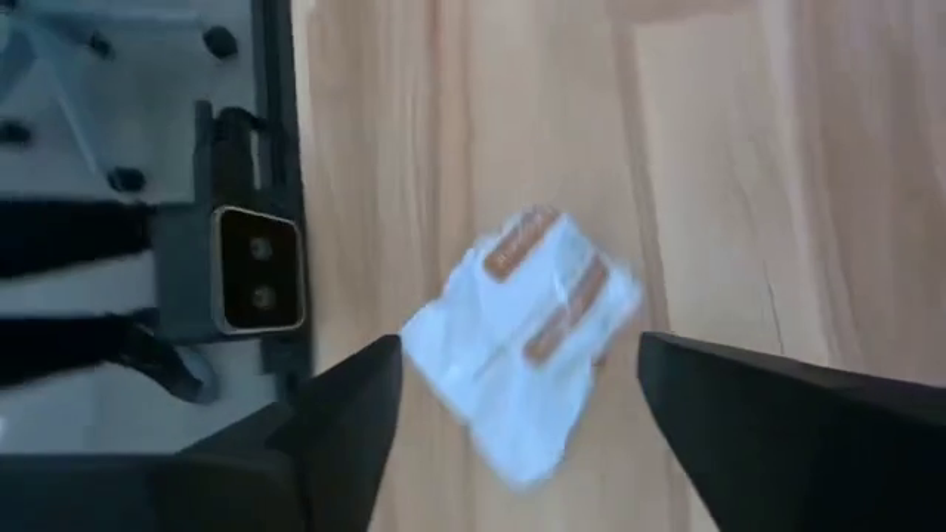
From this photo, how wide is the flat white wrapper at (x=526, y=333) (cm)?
about 8.2 cm
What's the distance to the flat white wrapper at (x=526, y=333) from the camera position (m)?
about 0.159 m
